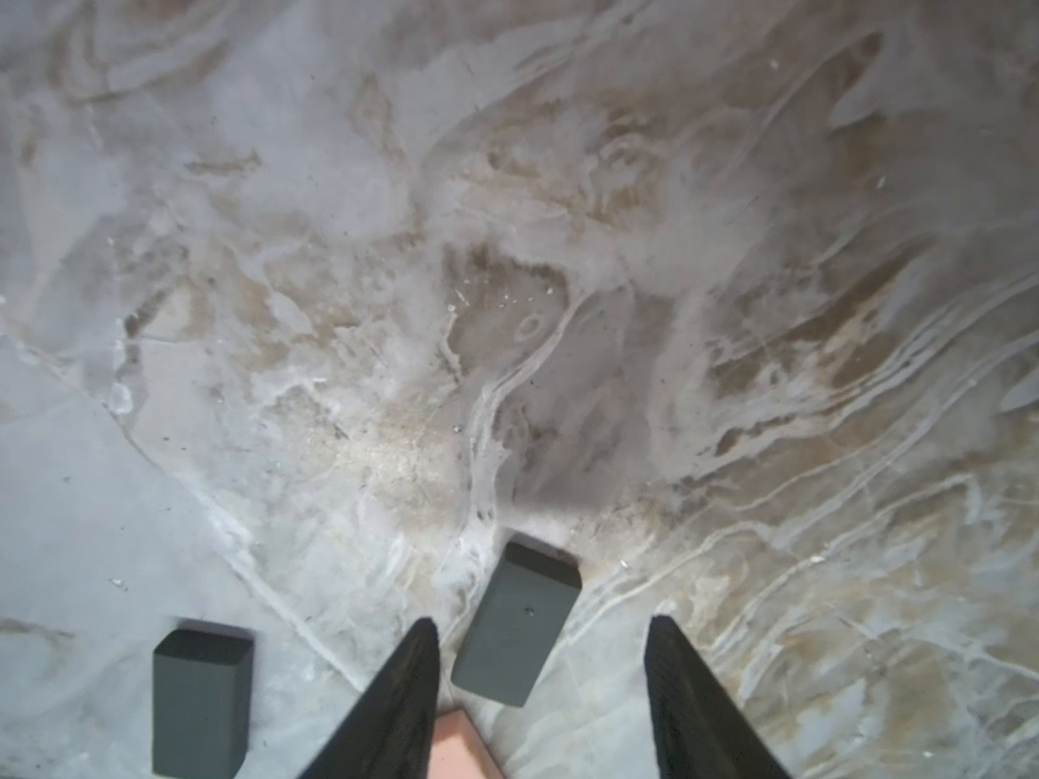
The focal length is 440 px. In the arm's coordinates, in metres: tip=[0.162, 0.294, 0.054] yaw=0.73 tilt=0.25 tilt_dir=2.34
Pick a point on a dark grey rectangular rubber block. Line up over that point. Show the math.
Dark grey rectangular rubber block: at (534, 584)
Where the gripper would land: (550, 538)
Gap right in the picture ≈ -0.005 m
Gap up in the picture ≈ -0.008 m
Picture right, in the arm's axes = (cos(yaw), sin(yaw)) = (cos(0.73), sin(0.73)) = (0.745, 0.667)
Picture up, in the arm's axes = (-sin(yaw), cos(yaw)) = (-0.667, 0.745)
Move = gap right * picture right + gap up * picture up = -0.005 * (0.745, 0.667) + (-0.008) * (-0.667, 0.745) = (0.002, -0.009) m
Goal = tip + move = (0.162, 0.294) + (0.002, -0.009) = (0.164, 0.285) m
Length of the move = sqrt(0.002^2 + (-0.009)^2) = 0.009 m
Already lined up (within 0.02 m)? 0.009 < 0.02, so yes
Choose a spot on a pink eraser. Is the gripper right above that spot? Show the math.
Pink eraser: at (460, 757)
Where the gripper would land: (550, 538)
Gap right in the picture ≈ -0.029 m
Gap up in the picture ≈ -0.067 m
Picture right, in the arm's axes = (cos(yaw), sin(yaw)) = (cos(0.73), sin(0.73)) = (0.745, 0.667)
Picture up, in the arm's axes = (-sin(yaw), cos(yaw)) = (-0.667, 0.745)
Move = gap right * picture right + gap up * picture up = -0.029 * (0.745, 0.667) + (-0.067) * (-0.667, 0.745) = (0.023, -0.069) m
Goal = tip + move = (0.162, 0.294) + (0.023, -0.069) = (0.185, 0.225) m
Length of the move = sqrt(0.023^2 + (-0.069)^2) = 0.073 m
Lined up (within 0.02 m)? 0.073 >= 0.02, so no
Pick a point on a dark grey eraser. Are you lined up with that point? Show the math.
Dark grey eraser: at (202, 664)
Where the gripper would land: (550, 538)
Gap right in the picture ≈ -0.102 m
Gap up in the picture ≈ -0.032 m
Picture right, in the arm's axes = (cos(yaw), sin(yaw)) = (cos(0.73), sin(0.73)) = (0.745, 0.667)
Picture up, in the arm's axes = (-sin(yaw), cos(yaw)) = (-0.667, 0.745)
Move = gap right * picture right + gap up * picture up = -0.102 * (0.745, 0.667) + (-0.032) * (-0.667, 0.745) = (-0.055, -0.092) m
Goal = tip + move = (0.162, 0.294) + (-0.055, -0.092) = (0.107, 0.202) m
Length of the move = sqrt((-0.055)^2 + (-0.092)^2) = 0.107 m
Lined up (within 0.02 m)? 0.107 >= 0.02, so no
